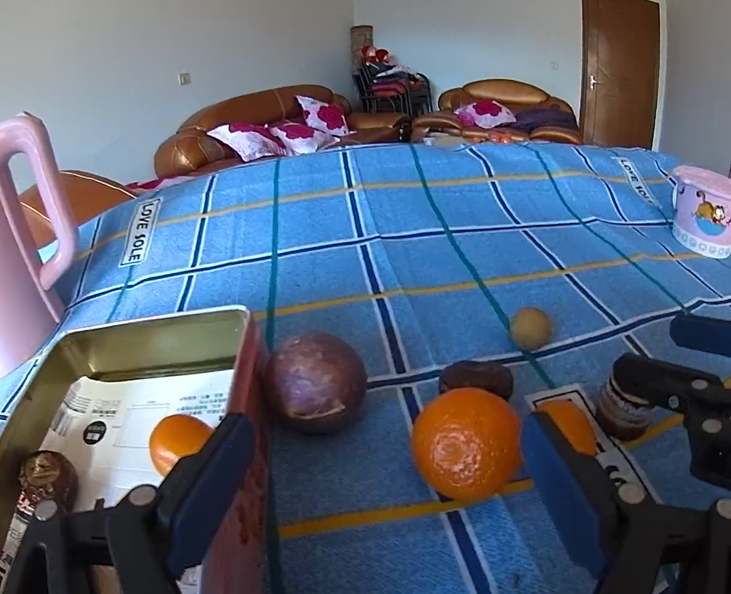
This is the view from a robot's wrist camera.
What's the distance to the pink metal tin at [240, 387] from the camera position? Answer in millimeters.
Roughly 151 mm.
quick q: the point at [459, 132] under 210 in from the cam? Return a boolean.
True
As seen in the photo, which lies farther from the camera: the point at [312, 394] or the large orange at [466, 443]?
Farther: the point at [312, 394]
